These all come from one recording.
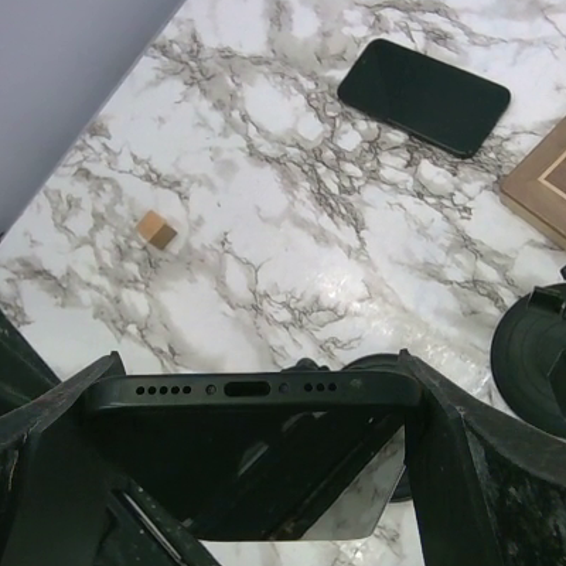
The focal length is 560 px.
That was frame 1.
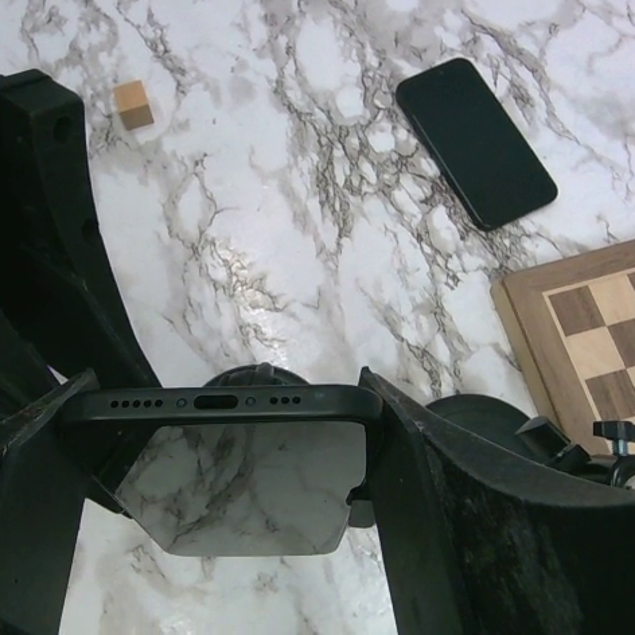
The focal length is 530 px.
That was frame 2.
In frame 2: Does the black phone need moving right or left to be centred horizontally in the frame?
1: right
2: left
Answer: 2
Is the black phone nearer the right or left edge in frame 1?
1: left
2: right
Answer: 2
